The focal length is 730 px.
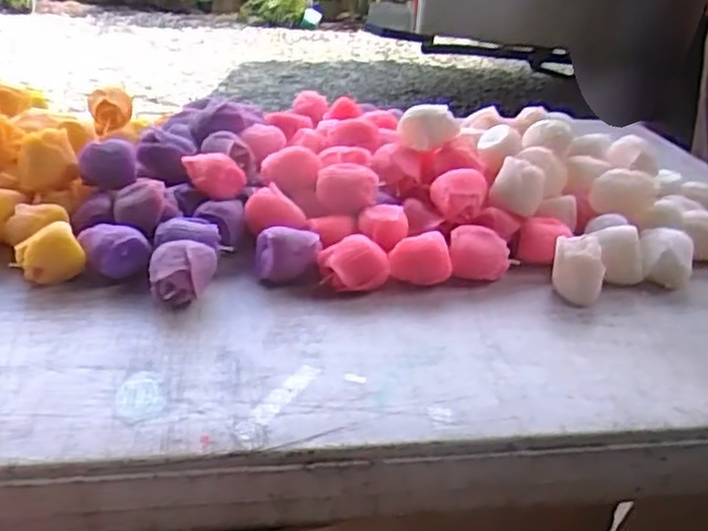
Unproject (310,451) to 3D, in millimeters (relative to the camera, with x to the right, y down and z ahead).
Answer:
(-21, 90, 356)

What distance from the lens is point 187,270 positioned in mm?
449

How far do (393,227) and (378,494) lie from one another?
0.196 metres

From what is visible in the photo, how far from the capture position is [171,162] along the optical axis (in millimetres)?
562

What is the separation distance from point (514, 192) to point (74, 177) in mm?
319

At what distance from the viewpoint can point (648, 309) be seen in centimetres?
49.6

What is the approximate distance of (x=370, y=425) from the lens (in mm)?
371

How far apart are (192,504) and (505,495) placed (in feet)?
0.517

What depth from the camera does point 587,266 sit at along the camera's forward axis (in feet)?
1.594

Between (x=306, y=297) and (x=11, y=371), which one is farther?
(x=306, y=297)

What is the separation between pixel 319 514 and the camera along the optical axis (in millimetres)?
366

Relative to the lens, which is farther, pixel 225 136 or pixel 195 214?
pixel 225 136

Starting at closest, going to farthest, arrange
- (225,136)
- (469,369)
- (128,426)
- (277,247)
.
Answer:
(128,426) → (469,369) → (277,247) → (225,136)

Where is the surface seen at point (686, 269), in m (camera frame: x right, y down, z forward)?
(0.233, 0.002, 0.513)

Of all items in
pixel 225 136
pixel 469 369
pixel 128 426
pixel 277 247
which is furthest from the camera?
pixel 225 136

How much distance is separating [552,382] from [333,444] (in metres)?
0.134

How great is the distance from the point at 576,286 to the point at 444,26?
8.292 feet

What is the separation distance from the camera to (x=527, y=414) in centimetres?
38.7

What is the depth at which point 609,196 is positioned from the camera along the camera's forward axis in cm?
56.2

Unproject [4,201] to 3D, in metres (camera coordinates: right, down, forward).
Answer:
(-0.243, -0.044, 0.508)

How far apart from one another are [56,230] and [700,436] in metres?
0.399

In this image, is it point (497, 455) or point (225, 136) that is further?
point (225, 136)

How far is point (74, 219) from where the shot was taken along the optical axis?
0.500 metres
